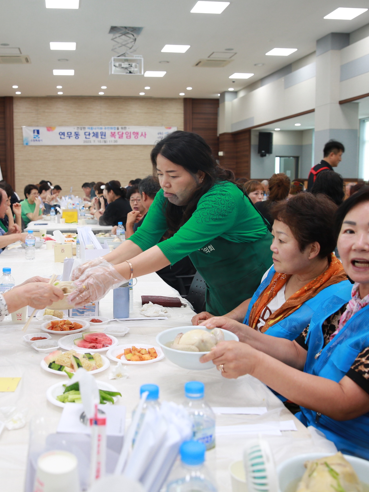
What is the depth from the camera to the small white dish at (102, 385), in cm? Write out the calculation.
Edges: (46, 395), (118, 390)
Physical size across the line of sight ≈ 20.3 cm
Size in the image = √((118 − 46)² + (395 − 390)²) = 72 px
Focal length ≈ 450 px
Distance from the camera = focal length × physical size / size in the image = 450 × 20.3 / 72 = 126.9 cm
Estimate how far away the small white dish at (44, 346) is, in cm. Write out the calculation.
Edges: (31, 347), (57, 342)
Physical size across the line of sight ≈ 9.7 cm
Size in the image = √((57 − 31)² + (347 − 342)²) = 26 px
Distance from the camera = focal length × physical size / size in the image = 450 × 9.7 / 26 = 167.9 cm
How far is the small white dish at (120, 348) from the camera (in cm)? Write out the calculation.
Edges: (106, 354), (164, 354)
Physical size across the line of sight ≈ 20.7 cm
Size in the image = 164 − 106 = 58 px
Distance from the camera = focal length × physical size / size in the image = 450 × 20.7 / 58 = 160.6 cm
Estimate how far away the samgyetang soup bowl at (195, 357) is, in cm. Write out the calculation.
Edges: (155, 340), (238, 340)
Physical size across the line of sight ≈ 24.2 cm
Size in the image = 238 − 155 = 83 px
Distance from the camera = focal length × physical size / size in the image = 450 × 24.2 / 83 = 131.2 cm
